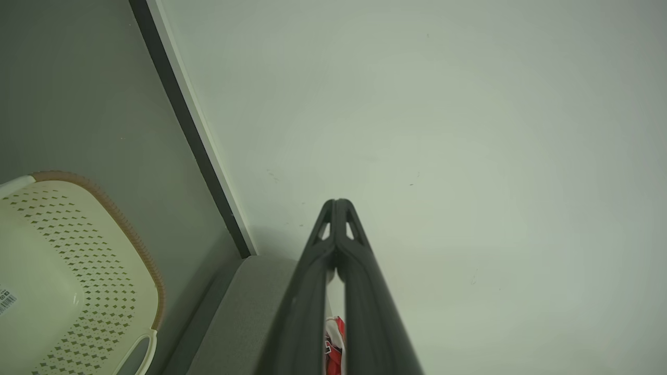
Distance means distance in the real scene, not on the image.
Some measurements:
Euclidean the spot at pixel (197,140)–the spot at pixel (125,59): 21.3 cm
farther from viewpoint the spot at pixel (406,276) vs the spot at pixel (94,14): The spot at pixel (406,276)
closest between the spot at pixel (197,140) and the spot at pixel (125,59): The spot at pixel (125,59)
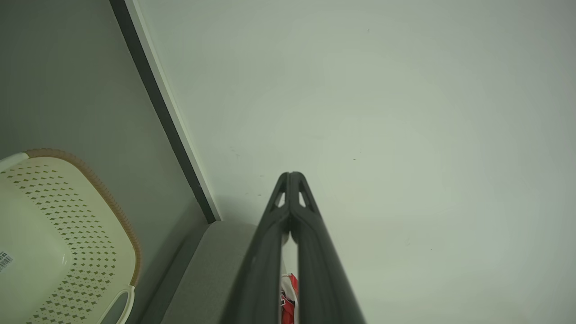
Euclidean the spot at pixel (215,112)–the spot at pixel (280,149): 21.4 cm
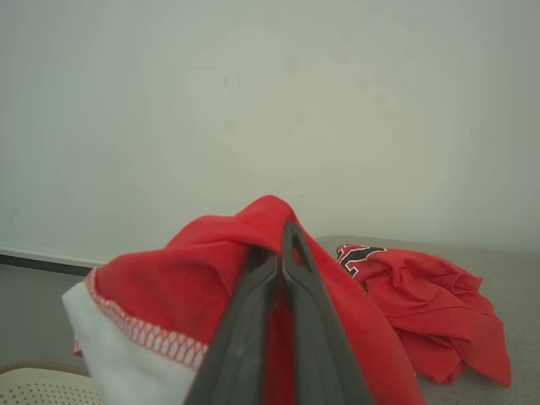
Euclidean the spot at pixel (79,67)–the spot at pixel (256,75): 37.6 cm
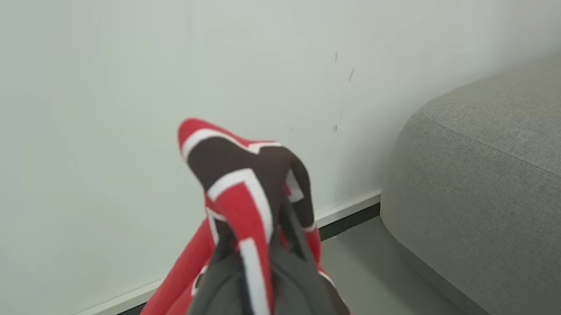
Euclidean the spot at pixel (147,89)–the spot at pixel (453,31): 57.3 cm
